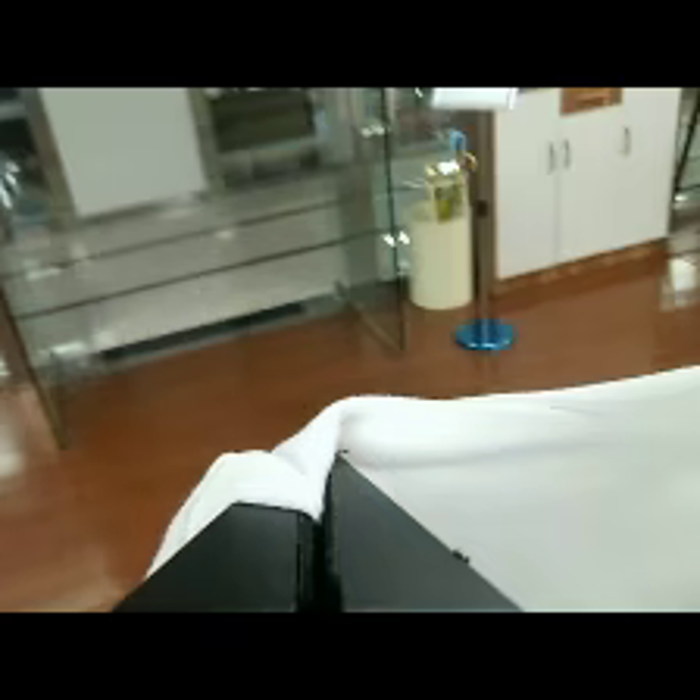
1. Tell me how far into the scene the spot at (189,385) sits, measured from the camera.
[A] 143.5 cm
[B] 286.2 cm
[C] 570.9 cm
A
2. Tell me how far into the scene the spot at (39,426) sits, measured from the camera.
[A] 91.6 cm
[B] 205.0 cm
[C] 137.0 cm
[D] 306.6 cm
C
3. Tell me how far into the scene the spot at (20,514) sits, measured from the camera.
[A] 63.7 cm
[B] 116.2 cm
B
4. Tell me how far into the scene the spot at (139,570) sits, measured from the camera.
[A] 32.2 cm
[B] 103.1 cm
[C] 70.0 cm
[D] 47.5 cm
B
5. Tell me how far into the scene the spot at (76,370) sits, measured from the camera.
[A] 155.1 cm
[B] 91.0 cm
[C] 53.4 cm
A
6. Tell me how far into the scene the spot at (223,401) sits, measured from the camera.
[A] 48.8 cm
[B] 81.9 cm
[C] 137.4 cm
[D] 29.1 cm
C
